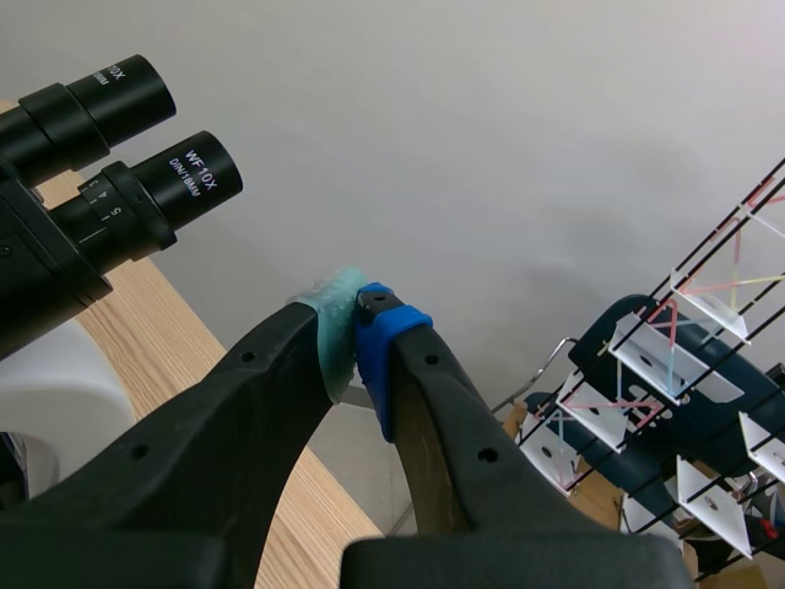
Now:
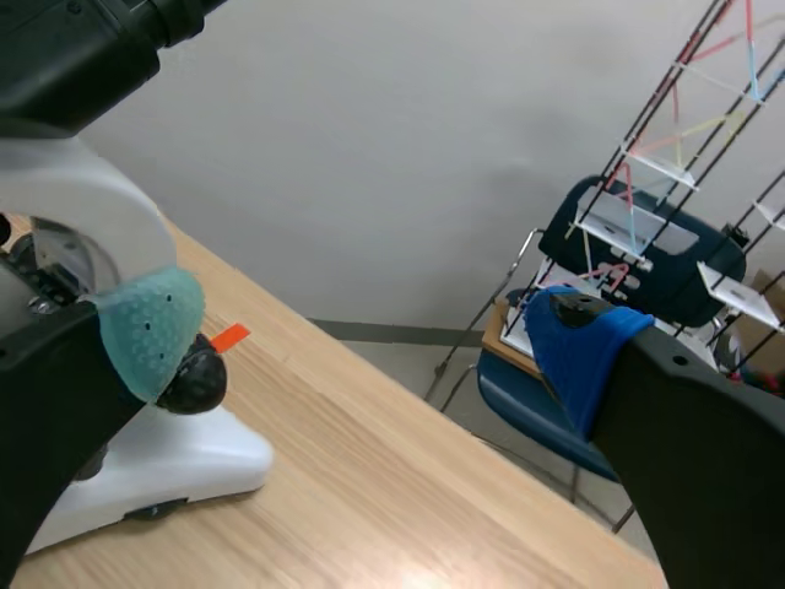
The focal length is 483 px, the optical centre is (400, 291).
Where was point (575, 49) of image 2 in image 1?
[638, 165]
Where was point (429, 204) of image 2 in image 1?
[463, 290]
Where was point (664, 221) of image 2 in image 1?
[707, 368]
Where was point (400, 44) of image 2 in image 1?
[458, 136]
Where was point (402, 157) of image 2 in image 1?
[443, 242]
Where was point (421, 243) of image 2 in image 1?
[448, 326]
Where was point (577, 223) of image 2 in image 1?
[611, 349]
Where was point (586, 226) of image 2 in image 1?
[621, 355]
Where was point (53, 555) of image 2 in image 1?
out of view
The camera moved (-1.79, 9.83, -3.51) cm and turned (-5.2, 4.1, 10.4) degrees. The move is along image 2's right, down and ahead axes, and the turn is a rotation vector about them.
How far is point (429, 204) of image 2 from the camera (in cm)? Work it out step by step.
In image 1: (463, 290)
Lens distortion: small
With the camera's turn undone = (463, 290) rotated by (5.2, -4.1, -10.4) degrees = (423, 238)
Shift in y = 238 - 204 = 34 px
Pixels from centre = 238 - 291 = -53 px
Depth = (focal length * move down - pixels from centre * move ahead) / shift = (483 * 9.83 - (-53) * (-3.51)) / 34 = (4747.89 - 186.03) / 34 = 4561.86 / 34 = 134.2 cm
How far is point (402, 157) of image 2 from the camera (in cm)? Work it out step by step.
In image 1: (443, 242)
Lens distortion: small
With the camera's turn undone = (443, 242) rotated by (5.2, -4.1, -10.4) degrees = (395, 194)
Shift in y = 194 - 157 = 37 px
Pixels from centre = 194 - 291 = -97 px
Depth = (focal length * move down - pixels from centre * move ahead) / shift = (483 * 9.83 - (-97) * (-3.51)) / 37 = (4747.89 - 340.47) / 37 = 4407.42 / 37 = 119.1 cm
